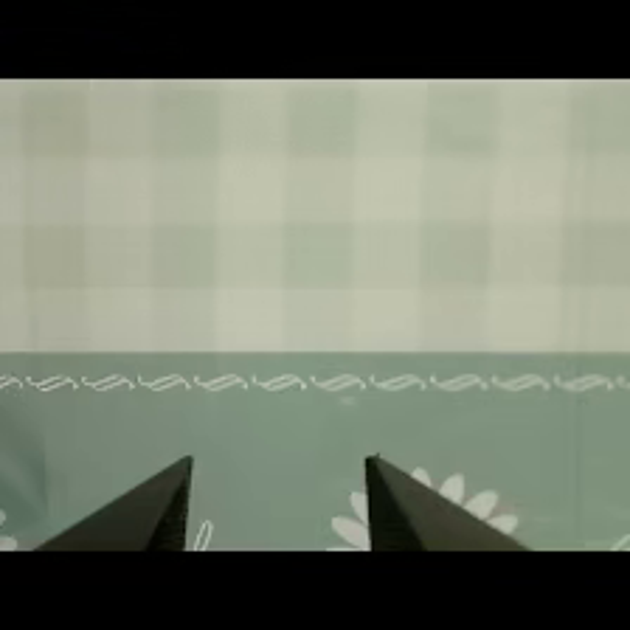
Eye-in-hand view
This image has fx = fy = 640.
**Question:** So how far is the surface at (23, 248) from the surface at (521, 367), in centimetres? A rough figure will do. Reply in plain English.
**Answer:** The straight-line distance between the surface at (23, 248) and the surface at (521, 367) is 31 centimetres.

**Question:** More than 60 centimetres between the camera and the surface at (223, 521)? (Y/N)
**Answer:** N.

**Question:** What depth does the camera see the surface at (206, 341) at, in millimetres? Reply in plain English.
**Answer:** The estimated depth of the surface at (206, 341) from the camera is 397 millimetres.

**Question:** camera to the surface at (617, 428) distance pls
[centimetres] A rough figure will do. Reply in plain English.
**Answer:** The surface at (617, 428) has a depth from the camera of 38 centimetres.

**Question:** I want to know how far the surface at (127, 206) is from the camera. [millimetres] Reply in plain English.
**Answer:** In camera coordinates, the surface at (127, 206) has a depth of 393 millimetres.

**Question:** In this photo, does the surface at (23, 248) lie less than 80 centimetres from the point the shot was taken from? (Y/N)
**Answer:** Y.

